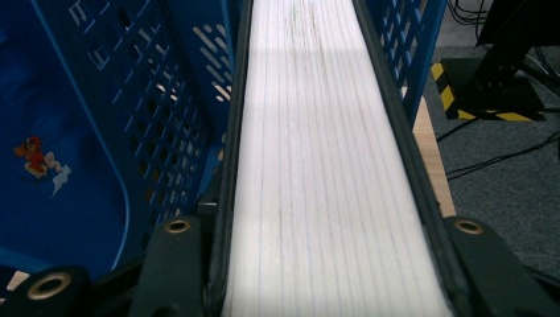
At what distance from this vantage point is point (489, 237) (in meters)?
0.07

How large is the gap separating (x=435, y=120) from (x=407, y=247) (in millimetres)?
1177

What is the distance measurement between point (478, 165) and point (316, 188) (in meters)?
1.11

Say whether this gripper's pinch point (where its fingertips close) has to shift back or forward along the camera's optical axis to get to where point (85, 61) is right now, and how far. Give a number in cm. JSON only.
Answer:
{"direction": "forward", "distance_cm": 3.2}

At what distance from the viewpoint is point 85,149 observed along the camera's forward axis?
7.48 inches

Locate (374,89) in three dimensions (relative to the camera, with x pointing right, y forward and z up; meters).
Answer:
(0.032, 0.095, 0.023)

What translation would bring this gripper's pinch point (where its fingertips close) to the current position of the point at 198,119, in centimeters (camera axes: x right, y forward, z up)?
(-9.1, 18.1, 4.6)

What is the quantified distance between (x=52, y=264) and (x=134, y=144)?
84 millimetres

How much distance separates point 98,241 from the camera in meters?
0.20

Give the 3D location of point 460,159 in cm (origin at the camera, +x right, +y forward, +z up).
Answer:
(62.7, 98.7, -0.3)

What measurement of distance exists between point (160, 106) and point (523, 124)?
128.5 cm

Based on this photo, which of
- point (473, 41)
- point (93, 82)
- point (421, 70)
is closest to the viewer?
point (421, 70)

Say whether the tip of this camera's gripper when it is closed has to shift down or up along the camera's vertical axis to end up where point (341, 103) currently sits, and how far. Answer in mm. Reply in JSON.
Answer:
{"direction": "up", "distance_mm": 24}

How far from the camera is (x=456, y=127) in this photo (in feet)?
3.46

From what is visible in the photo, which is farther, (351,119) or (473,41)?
(473,41)

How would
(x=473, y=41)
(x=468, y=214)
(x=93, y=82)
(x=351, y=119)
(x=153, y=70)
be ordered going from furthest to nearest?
(x=473, y=41) > (x=468, y=214) > (x=153, y=70) > (x=93, y=82) > (x=351, y=119)

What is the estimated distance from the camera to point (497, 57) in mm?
1027

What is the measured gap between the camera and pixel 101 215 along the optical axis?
20.1cm

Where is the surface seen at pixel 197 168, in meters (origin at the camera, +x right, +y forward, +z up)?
(-0.084, 0.295, -0.011)

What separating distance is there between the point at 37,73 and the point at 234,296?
0.582 feet

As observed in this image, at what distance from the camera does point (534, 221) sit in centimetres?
84.7

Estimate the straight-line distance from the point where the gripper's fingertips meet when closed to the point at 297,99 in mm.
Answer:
32

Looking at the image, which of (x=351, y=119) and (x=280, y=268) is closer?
(x=280, y=268)

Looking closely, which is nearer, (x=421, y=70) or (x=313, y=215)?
(x=313, y=215)

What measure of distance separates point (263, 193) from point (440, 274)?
0.144ft

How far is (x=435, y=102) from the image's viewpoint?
1.14m

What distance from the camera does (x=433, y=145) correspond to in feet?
1.02
